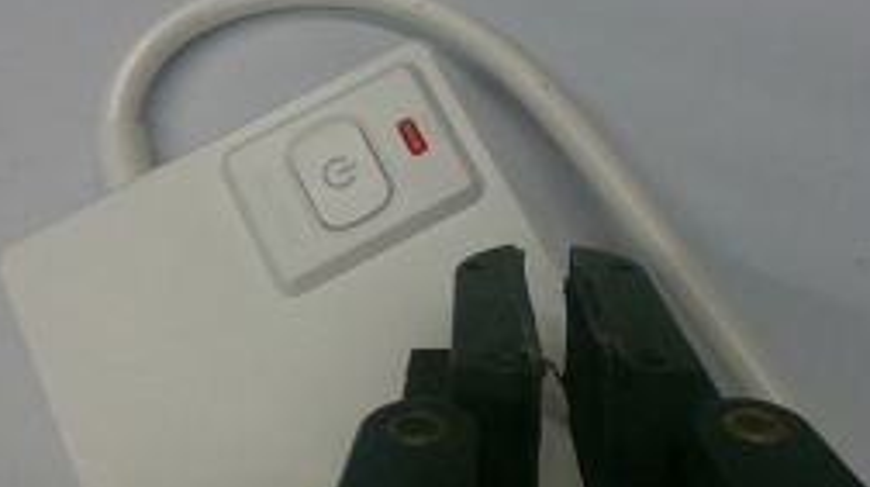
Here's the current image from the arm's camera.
<question>Before I do anything, I need to know how wide the power button is. Measure in centimetres.</question>
<answer>1.3 centimetres</answer>
<question>Can you tell how far the small red light is from the camera, in centimetres?</question>
<answer>12.7 centimetres</answer>
<question>Based on this photo, what's the distance between the power button at (336, 160) and the small red light at (412, 132), in centimetres?</question>
<answer>1.4 centimetres</answer>
<question>Give me the range from the camera to the power button. Measure in centimetres.</question>
<answer>12.6 centimetres</answer>
